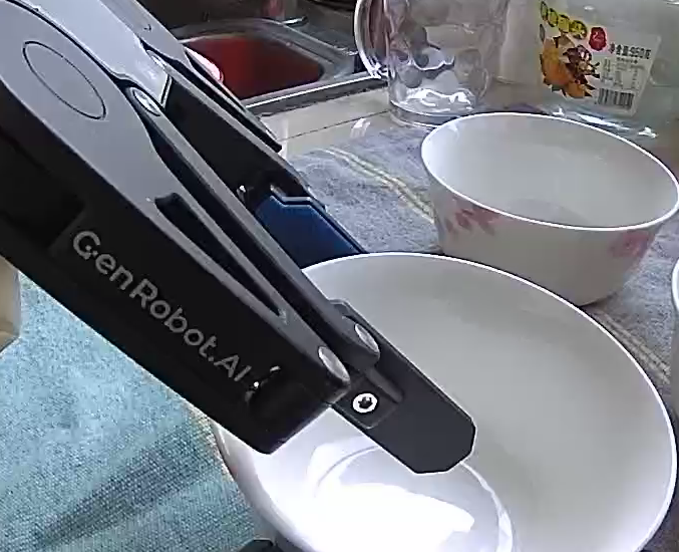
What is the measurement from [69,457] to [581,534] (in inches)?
6.40

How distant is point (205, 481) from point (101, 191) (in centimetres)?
15.2

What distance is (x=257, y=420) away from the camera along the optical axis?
0.369ft

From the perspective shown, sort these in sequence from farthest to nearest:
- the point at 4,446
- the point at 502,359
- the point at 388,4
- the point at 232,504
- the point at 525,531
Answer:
the point at 388,4 → the point at 4,446 → the point at 232,504 → the point at 502,359 → the point at 525,531

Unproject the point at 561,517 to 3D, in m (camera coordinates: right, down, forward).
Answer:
(0.052, 0.057, 0.164)

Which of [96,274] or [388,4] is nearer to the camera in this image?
[96,274]

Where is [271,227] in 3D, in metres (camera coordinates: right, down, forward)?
(-0.020, -0.015, 0.223)

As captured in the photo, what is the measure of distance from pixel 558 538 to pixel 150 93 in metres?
0.13

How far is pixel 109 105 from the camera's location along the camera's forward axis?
115 millimetres

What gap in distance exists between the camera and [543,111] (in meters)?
0.48

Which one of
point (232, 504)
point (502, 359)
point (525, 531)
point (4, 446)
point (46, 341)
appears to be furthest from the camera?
point (46, 341)

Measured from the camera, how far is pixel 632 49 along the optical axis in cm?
41.3

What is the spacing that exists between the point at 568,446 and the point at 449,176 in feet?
0.57

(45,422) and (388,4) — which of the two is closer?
(45,422)

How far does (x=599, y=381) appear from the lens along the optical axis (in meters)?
0.17

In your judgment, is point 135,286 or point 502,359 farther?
point 502,359

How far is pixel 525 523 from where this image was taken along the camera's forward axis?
171mm

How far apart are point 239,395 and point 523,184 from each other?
26.1 centimetres

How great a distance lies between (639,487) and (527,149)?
0.22 metres

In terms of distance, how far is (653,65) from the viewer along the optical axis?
0.42 metres

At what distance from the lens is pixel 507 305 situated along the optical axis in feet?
0.63

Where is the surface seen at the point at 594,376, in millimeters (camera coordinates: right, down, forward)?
(62, 24, 175)

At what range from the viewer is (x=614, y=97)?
43.6cm
